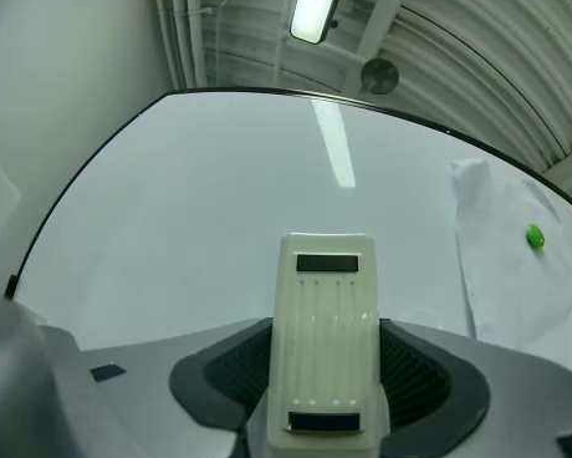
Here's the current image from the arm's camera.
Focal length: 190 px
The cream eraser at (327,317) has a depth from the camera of 80 mm.
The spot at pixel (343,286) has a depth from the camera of 85 mm.
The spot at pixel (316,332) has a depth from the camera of 79 mm.
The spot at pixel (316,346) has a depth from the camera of 76 mm.
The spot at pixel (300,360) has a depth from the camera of 76 mm.
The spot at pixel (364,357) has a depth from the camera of 70 mm.
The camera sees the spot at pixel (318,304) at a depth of 84 mm.
